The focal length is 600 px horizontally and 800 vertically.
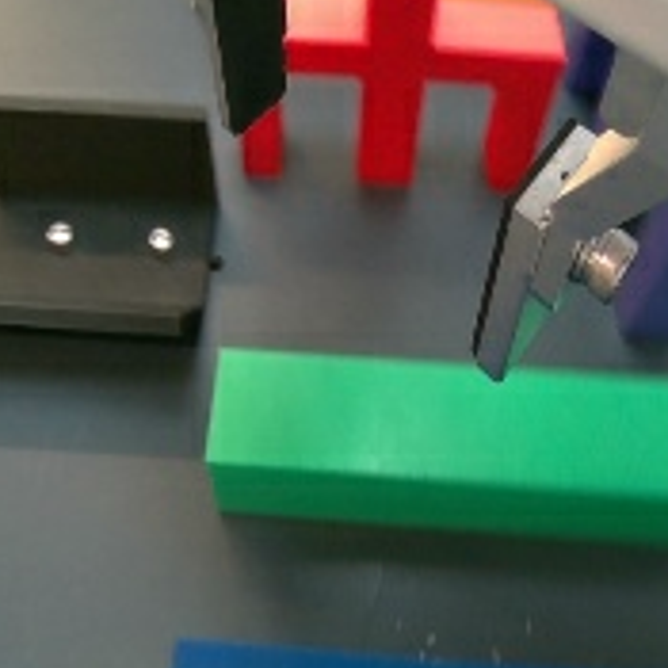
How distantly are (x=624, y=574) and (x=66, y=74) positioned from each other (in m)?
0.360

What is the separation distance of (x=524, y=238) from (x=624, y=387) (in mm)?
146

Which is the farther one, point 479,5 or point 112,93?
point 112,93

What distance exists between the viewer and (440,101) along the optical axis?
1.178 ft

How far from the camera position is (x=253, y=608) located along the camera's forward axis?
23.1cm

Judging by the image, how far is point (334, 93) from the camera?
0.359 meters

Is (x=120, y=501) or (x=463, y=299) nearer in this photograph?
(x=120, y=501)

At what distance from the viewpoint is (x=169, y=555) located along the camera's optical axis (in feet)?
0.784

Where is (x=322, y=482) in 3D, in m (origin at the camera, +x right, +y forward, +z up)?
(-0.004, 0.224, -0.042)

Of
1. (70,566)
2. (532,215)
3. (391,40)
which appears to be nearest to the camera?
(532,215)

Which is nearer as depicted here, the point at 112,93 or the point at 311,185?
the point at 311,185

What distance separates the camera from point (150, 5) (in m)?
0.392

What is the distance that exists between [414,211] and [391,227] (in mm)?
15

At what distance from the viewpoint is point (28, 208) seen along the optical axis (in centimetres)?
30.5

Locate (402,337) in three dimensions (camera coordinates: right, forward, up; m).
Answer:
(0.033, 0.286, -0.001)

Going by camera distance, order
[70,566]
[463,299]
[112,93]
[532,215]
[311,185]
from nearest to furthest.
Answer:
[532,215] → [70,566] → [463,299] → [311,185] → [112,93]

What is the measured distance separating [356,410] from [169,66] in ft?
0.751

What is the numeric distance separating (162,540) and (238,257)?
0.113 meters

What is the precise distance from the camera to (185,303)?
28.3 cm

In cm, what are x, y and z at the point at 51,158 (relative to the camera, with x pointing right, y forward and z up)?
(-14.0, 29.2, 6.5)

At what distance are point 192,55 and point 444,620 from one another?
0.287 metres

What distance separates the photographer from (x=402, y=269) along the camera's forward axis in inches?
11.96

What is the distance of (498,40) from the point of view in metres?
0.278
